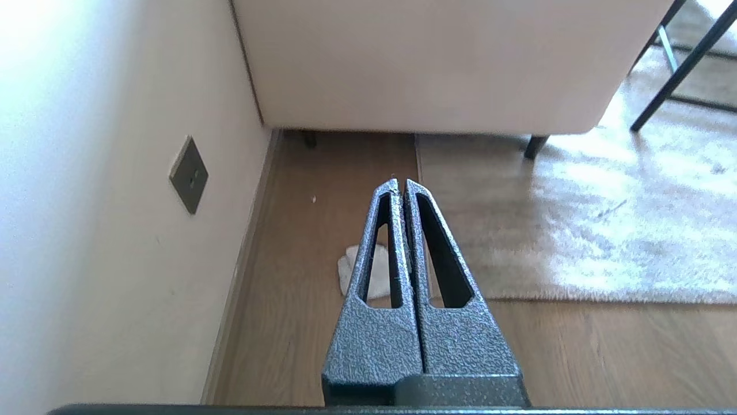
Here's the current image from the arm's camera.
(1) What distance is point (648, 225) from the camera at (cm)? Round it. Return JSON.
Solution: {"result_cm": 96}
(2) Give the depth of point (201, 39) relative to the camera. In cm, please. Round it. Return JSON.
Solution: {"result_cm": 59}
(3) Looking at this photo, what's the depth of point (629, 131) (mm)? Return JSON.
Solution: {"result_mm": 1195}
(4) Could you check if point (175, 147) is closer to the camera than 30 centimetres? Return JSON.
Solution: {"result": false}
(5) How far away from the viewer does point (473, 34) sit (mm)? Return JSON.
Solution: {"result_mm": 752}
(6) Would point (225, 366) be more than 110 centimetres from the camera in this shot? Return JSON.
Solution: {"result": false}
